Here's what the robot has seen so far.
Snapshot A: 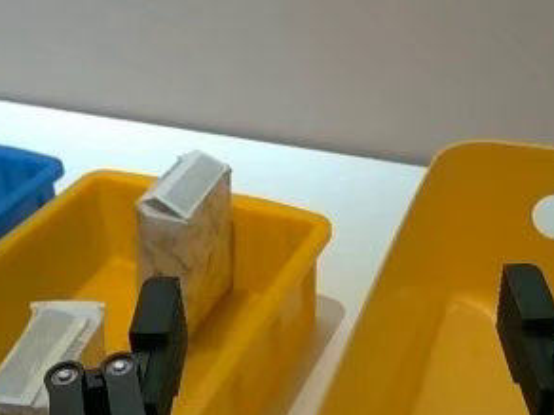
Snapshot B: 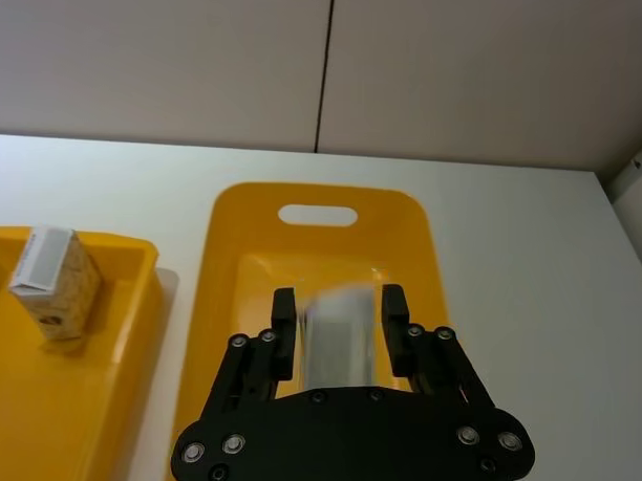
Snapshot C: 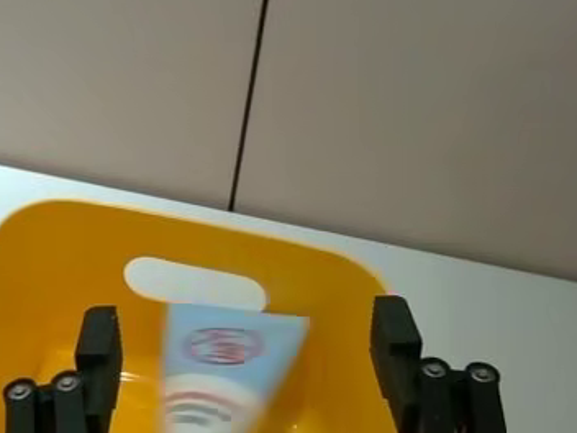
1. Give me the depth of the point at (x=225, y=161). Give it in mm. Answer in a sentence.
It's about 522 mm away.
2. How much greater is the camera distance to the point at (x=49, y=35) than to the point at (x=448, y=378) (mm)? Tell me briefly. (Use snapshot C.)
Approximately 300 mm.
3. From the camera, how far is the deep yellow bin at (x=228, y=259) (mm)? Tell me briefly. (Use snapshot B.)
Estimated at 437 mm.
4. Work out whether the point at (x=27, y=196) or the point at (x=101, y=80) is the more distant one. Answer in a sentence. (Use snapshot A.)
The point at (x=101, y=80) is farther.
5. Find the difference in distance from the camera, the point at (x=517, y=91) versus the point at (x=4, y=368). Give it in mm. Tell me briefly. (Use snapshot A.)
Looks like 282 mm.
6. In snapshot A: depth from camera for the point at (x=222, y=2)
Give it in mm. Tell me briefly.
About 652 mm from the camera.
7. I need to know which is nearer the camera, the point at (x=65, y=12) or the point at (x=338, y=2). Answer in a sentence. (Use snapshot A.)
The nearer one is the point at (x=338, y=2).
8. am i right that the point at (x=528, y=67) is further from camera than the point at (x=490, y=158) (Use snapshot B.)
no
